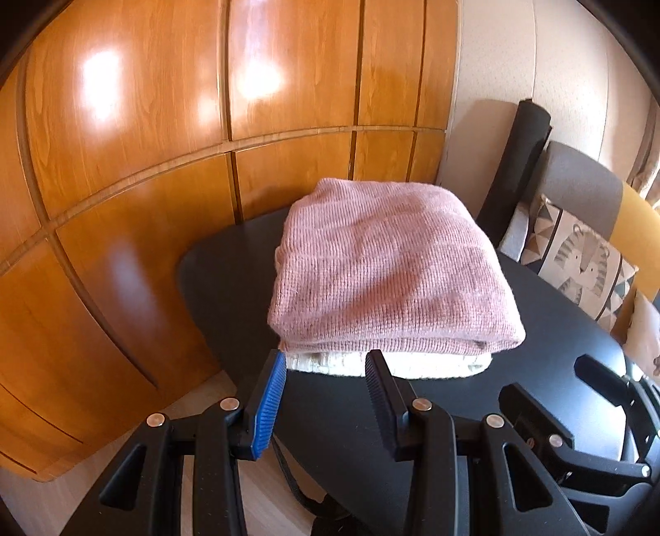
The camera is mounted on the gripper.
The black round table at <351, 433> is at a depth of 20.1 cm.
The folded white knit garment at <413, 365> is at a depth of 22.5 cm.
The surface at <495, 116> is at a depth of 79.9 cm.
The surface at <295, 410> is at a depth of 21.6 cm.
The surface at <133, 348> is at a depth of 44.8 cm.
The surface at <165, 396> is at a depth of 58.9 cm.
